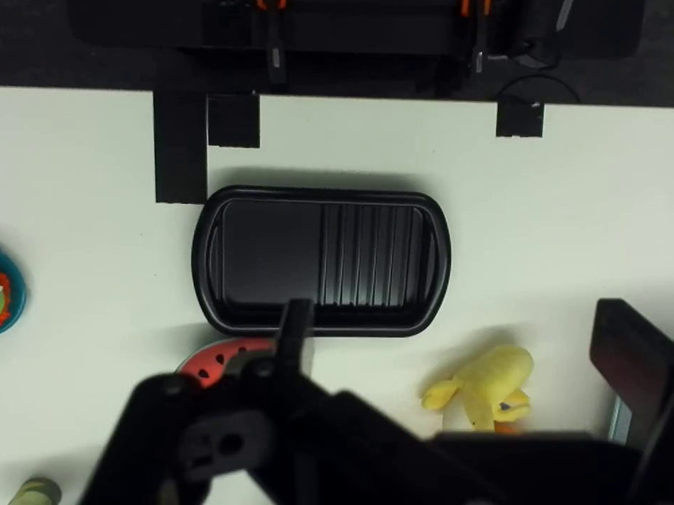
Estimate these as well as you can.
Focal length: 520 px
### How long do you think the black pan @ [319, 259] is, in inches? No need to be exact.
10in.

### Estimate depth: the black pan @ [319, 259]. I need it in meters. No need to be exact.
0.54m.

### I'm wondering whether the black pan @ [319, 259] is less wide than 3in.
No.

